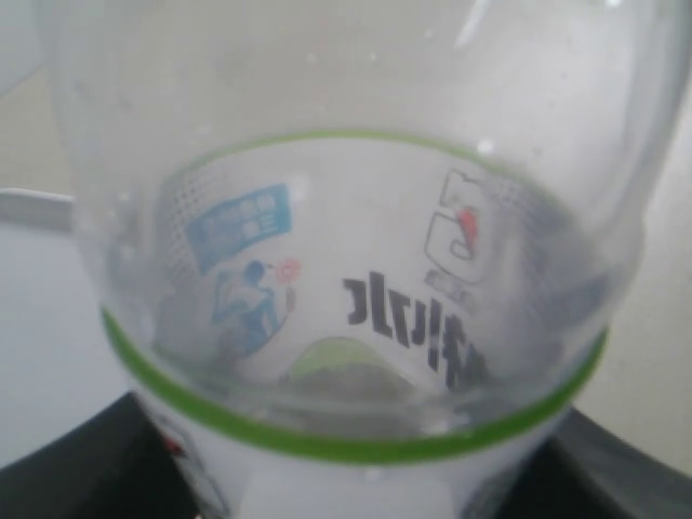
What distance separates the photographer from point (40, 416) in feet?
0.761

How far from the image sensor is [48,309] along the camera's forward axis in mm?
276

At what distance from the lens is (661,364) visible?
0.211 m

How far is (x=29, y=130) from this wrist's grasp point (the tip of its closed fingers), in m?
0.399

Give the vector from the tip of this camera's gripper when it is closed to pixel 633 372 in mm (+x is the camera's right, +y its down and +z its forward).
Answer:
(112, 22, 91)

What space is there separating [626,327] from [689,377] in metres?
0.029

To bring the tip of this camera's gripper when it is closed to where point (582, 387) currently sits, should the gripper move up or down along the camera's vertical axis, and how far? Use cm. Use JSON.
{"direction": "down", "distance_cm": 2.6}

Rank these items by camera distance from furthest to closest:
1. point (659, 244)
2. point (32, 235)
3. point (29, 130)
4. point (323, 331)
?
point (29, 130), point (32, 235), point (659, 244), point (323, 331)

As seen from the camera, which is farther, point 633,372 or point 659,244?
point 659,244

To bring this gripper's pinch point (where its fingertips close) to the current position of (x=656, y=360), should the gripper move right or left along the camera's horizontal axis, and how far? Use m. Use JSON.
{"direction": "right", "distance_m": 0.122}

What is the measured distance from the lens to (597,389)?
0.682 feet

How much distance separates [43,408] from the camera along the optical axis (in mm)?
235

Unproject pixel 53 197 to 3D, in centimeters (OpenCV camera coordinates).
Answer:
(-18.2, -2.4, 33.7)

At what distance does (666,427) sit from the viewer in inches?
7.66

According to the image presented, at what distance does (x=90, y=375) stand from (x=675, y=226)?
28.4cm

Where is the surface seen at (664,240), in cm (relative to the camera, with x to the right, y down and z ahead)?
(15.2, 0.2, 25.4)

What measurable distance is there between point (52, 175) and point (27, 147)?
0.051 m

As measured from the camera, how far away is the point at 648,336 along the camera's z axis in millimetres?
221

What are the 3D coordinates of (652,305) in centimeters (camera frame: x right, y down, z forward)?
(13.2, 3.0, 23.1)

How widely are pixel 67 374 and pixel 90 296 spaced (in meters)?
0.046

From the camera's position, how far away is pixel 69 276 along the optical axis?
29.1 cm

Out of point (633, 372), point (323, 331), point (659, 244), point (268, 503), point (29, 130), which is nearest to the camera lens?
point (268, 503)

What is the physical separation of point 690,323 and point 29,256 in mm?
332

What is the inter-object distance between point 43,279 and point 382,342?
20.9cm

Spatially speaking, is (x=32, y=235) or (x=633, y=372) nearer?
(x=633, y=372)

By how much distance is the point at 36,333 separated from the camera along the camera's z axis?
266 millimetres
